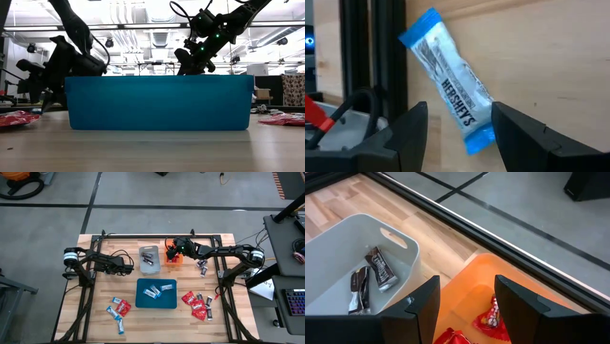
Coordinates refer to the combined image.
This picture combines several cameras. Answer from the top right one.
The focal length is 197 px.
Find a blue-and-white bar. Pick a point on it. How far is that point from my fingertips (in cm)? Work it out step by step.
Where the fingertips would meet: at (460, 109), depth ≈ 11.0 cm
Blue-and-white bar: at (448, 90), depth ≈ 13.4 cm
Ahead = object depth − fingertip depth = 13.4 − 11.0 = 2.4 cm
Right of the fingertips ≈ -0.6 cm
Down from the fingertips ≈ -0.9 cm
Distance = √(ahead² + right² + down²) = √(2.4² + (-0.6)² + (-0.9)²) = 2.6 cm
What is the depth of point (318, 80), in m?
0.270
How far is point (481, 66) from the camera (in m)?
0.125
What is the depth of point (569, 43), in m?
0.096
